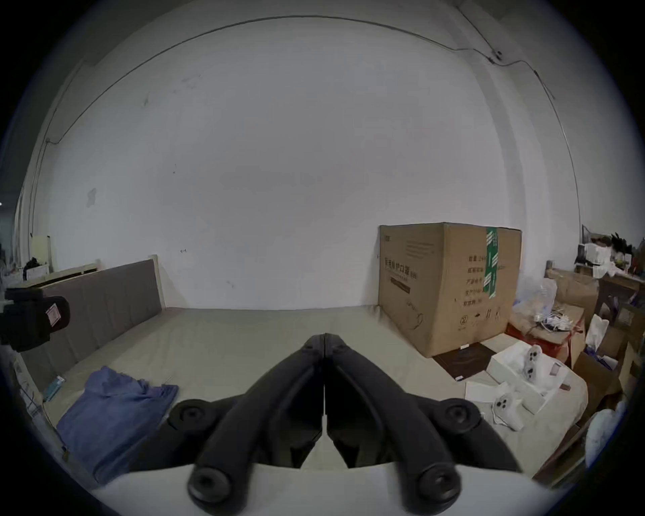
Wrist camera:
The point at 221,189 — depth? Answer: 102.1 cm
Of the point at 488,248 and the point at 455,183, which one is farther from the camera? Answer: the point at 455,183
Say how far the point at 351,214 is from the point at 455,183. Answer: 86.3 cm
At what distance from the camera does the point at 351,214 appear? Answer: 111.1 cm
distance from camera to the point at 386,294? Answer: 103.8 cm
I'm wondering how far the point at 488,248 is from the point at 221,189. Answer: 139.3 cm
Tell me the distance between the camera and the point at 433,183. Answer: 111.1 cm
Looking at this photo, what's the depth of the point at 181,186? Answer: 98.6 cm
